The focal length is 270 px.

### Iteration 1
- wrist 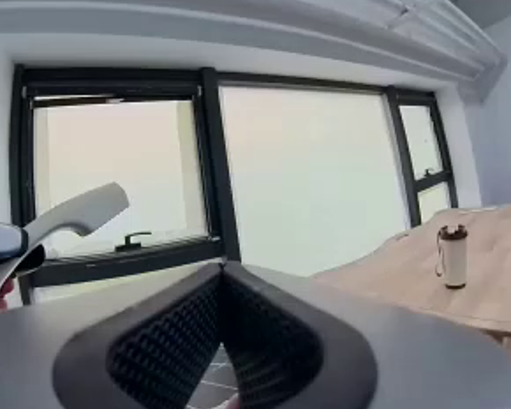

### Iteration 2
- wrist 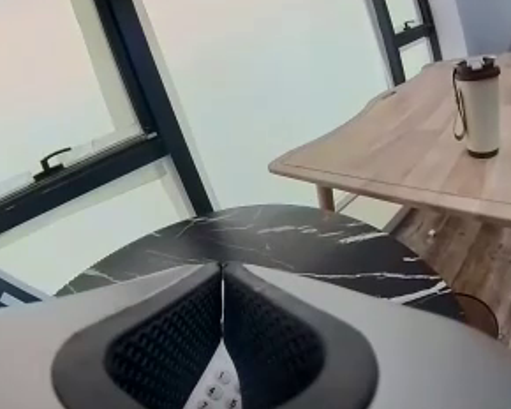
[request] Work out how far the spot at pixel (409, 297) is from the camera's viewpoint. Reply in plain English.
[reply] Measured from the camera, the spot at pixel (409, 297) is 33.3 cm away.
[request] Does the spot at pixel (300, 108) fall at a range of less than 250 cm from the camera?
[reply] yep
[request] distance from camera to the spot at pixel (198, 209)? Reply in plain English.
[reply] The z-distance from the camera to the spot at pixel (198, 209) is 102.7 cm.
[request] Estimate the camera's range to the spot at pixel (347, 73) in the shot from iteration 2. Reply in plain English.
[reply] The spot at pixel (347, 73) in the shot from iteration 2 sits 145.1 cm from the camera.
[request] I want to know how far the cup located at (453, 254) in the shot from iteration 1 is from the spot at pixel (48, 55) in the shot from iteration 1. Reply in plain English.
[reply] As the crow flies, the cup located at (453, 254) in the shot from iteration 1 to the spot at pixel (48, 55) in the shot from iteration 1 is 164.6 cm.
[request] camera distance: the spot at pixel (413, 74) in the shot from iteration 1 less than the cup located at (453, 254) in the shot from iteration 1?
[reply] nope
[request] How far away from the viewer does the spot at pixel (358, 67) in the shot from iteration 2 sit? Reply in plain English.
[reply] From where the picture was taken, the spot at pixel (358, 67) in the shot from iteration 2 is about 150.0 cm away.
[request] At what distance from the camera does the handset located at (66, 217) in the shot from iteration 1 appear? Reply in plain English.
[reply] The handset located at (66, 217) in the shot from iteration 1 appears at a camera distance of 20.2 cm.
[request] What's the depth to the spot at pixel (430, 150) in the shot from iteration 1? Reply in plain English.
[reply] Judging by eye, the spot at pixel (430, 150) in the shot from iteration 1 is 244.0 cm from the camera.
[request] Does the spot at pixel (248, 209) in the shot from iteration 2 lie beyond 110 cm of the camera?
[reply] nope
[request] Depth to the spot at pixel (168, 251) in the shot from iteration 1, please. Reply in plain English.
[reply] The camera sees the spot at pixel (168, 251) in the shot from iteration 1 at a depth of 117.1 cm.
